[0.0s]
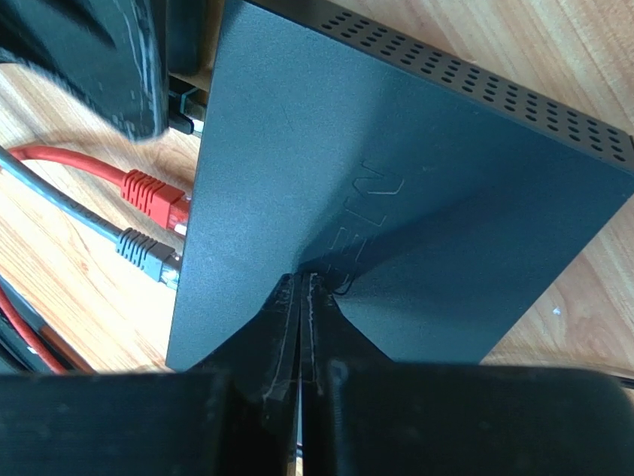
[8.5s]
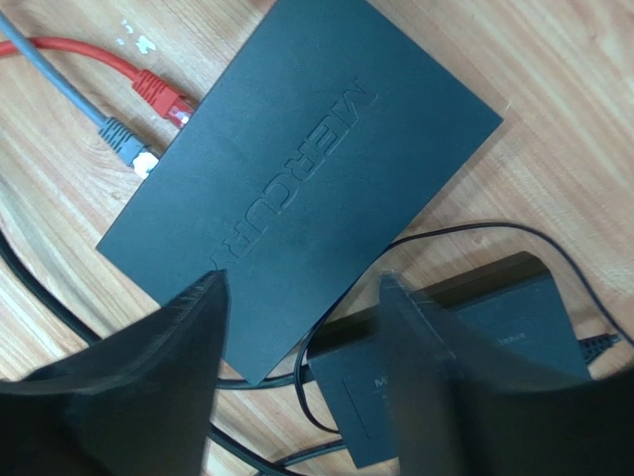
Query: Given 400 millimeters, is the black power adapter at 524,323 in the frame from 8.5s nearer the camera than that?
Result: yes
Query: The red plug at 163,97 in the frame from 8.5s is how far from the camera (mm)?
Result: About 214 millimeters.
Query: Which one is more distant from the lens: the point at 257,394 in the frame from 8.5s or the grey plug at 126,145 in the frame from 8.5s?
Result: Probably the point at 257,394 in the frame from 8.5s.
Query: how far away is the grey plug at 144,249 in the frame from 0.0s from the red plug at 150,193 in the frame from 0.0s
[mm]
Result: The distance is about 27 millimeters.
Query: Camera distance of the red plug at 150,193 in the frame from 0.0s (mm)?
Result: Around 171 millimeters.
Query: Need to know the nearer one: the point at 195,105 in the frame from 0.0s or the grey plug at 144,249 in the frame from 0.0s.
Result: The point at 195,105 in the frame from 0.0s is the nearer one.
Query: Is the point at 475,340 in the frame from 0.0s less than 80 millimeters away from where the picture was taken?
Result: no
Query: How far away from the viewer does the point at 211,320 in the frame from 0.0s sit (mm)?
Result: Its depth is about 177 millimeters.
